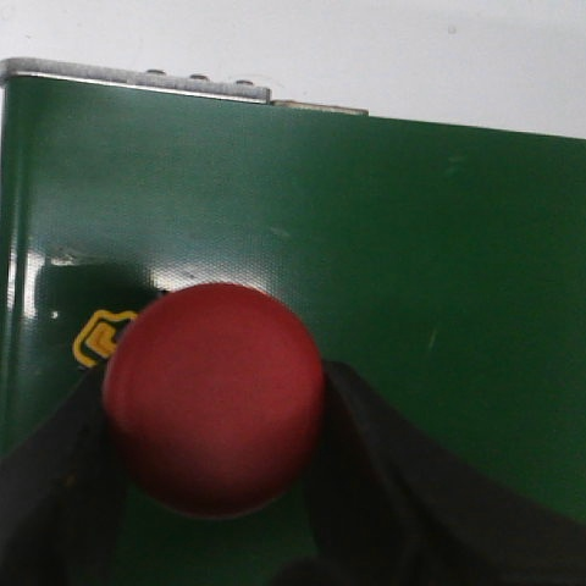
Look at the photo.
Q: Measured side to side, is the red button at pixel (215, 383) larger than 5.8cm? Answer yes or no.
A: No.
